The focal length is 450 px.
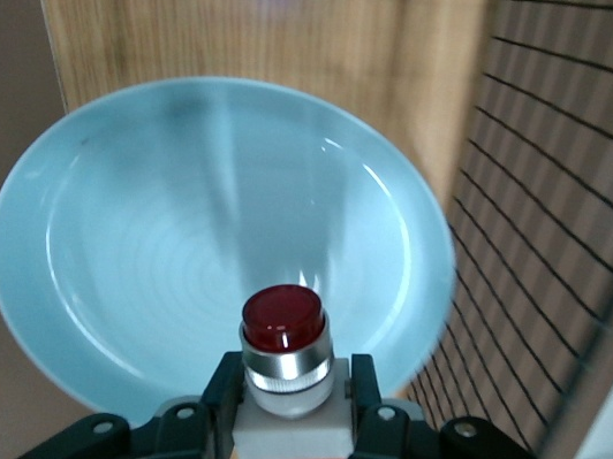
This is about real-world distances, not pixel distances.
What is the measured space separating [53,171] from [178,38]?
6.7 cm

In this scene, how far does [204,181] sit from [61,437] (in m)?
0.102

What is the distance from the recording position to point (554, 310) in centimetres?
12.7

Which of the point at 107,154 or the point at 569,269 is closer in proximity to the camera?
the point at 569,269

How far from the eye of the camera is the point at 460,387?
0.190m

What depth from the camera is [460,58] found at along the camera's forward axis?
0.537 feet

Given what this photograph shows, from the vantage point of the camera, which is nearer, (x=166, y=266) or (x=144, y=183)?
(x=144, y=183)

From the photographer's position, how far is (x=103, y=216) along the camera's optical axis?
188 mm

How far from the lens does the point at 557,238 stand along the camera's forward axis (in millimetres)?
126

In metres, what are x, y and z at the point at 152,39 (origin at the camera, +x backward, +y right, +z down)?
(-0.156, -0.053, -0.066)

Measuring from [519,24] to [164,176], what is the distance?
141 mm

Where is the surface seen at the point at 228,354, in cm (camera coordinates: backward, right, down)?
(-16.0, -2.7, 4.4)

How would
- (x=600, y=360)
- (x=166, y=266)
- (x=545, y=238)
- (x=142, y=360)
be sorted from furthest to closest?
(x=142, y=360), (x=166, y=266), (x=545, y=238), (x=600, y=360)

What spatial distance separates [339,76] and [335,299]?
0.104 metres

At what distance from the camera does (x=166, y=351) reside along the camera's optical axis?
0.227m

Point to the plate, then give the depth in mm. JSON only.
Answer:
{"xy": [160, 232], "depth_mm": 194}

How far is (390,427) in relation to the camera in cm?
11.1

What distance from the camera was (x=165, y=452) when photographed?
0.102 m
